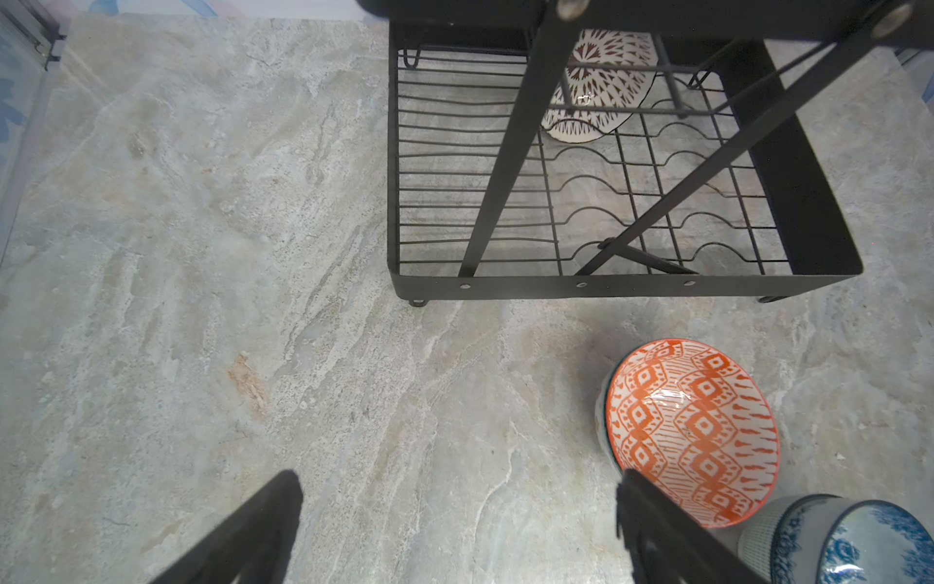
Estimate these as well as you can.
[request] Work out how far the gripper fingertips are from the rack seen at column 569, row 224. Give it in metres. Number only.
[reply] 0.300
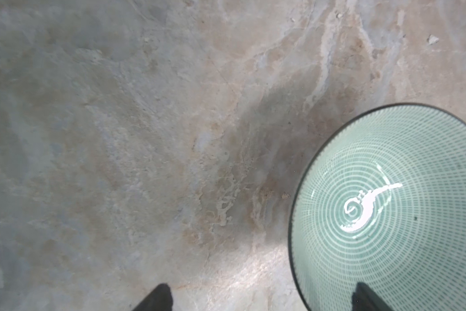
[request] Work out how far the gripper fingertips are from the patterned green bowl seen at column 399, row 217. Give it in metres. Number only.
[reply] 0.104
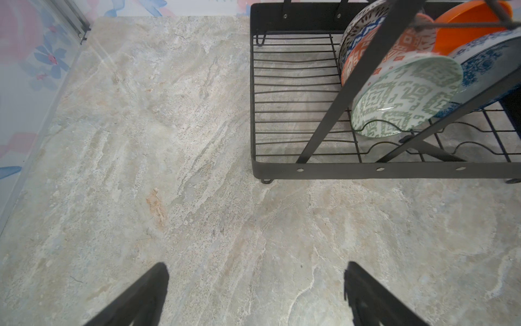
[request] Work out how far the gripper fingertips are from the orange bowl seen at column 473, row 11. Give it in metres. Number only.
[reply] 0.432
